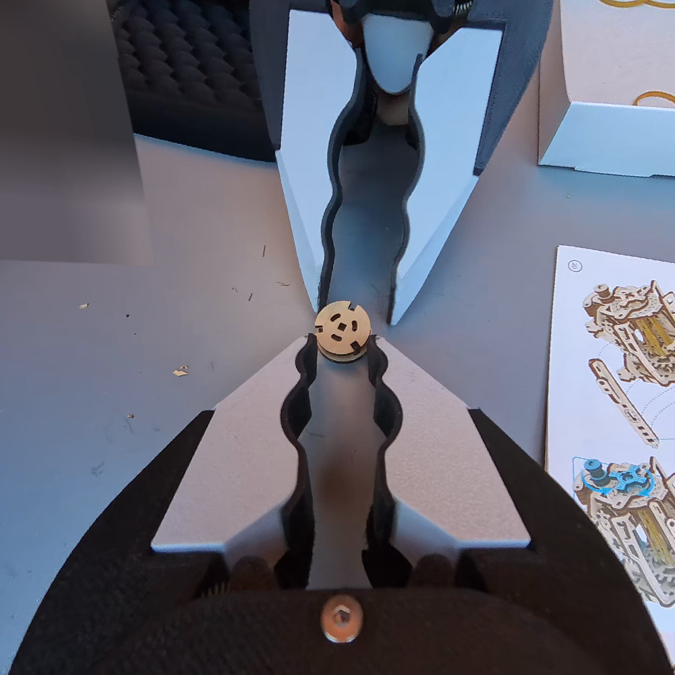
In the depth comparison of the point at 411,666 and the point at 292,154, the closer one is the point at 411,666.
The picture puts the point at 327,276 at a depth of 15.7 cm.
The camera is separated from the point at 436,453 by 7.9 cm.
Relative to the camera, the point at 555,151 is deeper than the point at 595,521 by 6.7 cm.
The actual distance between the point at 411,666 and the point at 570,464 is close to 12.3 cm.
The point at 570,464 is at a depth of 13.3 cm.
